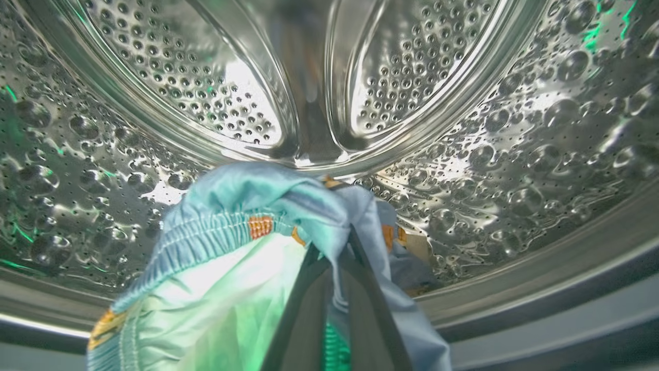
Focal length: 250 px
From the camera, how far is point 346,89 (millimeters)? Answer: about 323 mm
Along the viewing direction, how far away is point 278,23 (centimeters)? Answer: about 26.5 cm
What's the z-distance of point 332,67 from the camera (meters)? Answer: about 0.301 m
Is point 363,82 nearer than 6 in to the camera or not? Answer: no
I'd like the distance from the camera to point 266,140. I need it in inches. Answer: about 15.0 in
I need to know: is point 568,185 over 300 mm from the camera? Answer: no
